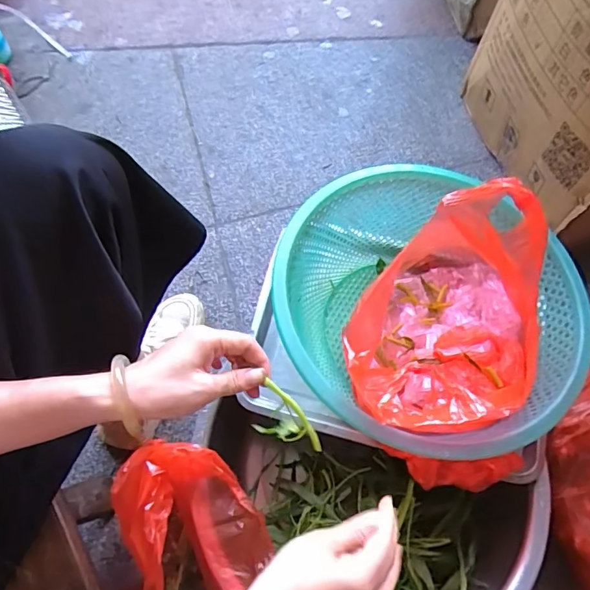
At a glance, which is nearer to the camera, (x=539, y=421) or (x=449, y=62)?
(x=539, y=421)

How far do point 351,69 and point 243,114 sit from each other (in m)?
0.261

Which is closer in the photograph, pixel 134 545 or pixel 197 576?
pixel 134 545

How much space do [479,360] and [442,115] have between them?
634mm

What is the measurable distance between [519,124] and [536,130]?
5.2 cm

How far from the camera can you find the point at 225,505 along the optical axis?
542mm

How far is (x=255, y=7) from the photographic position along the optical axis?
1.042m

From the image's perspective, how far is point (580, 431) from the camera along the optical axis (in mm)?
571

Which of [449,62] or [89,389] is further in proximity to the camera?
[449,62]

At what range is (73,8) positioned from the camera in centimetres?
101.9

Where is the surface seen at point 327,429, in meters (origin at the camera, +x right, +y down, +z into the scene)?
(0.040, 0.166, 0.581)

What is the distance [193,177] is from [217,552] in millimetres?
632

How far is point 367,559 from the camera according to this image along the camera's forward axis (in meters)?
0.356

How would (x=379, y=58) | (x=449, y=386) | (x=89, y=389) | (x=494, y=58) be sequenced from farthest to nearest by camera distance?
1. (x=379, y=58)
2. (x=494, y=58)
3. (x=449, y=386)
4. (x=89, y=389)

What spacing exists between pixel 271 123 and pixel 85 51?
41.4 cm

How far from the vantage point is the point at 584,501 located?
55.8cm

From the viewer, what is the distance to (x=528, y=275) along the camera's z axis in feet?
1.669

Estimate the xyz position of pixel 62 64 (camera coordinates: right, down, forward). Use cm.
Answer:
(-48.0, -47.4, 96.6)

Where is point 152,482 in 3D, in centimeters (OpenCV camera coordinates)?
(-15.4, 20.2, 50.2)

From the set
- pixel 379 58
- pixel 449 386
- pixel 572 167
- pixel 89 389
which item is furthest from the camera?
pixel 379 58

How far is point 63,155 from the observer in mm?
350

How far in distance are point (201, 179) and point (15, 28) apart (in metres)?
0.540

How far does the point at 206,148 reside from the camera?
909 millimetres
